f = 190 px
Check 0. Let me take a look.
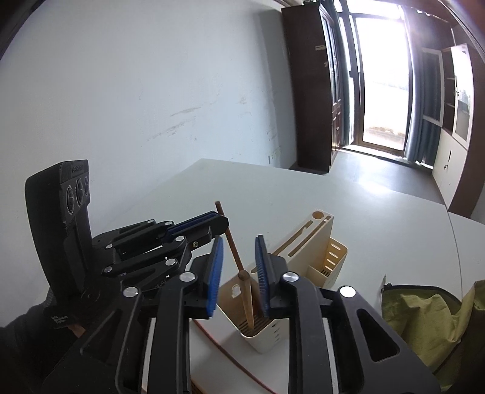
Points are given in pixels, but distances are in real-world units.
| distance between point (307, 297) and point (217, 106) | 116.0 cm |
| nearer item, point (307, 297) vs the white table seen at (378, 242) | point (307, 297) |
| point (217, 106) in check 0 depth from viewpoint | 104.2 cm |
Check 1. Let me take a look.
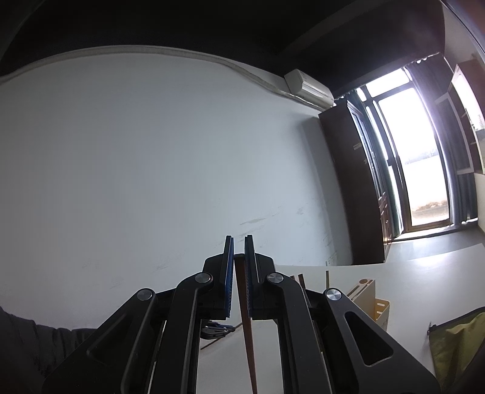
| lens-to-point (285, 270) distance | 86.9 cm |
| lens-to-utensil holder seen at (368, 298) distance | 22.4 cm |
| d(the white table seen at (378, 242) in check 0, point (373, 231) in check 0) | 4.3 cm |
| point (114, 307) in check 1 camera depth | 58.2 cm |
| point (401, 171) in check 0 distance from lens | 177.4 cm |
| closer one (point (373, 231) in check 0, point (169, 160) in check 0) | point (373, 231) in check 0 |
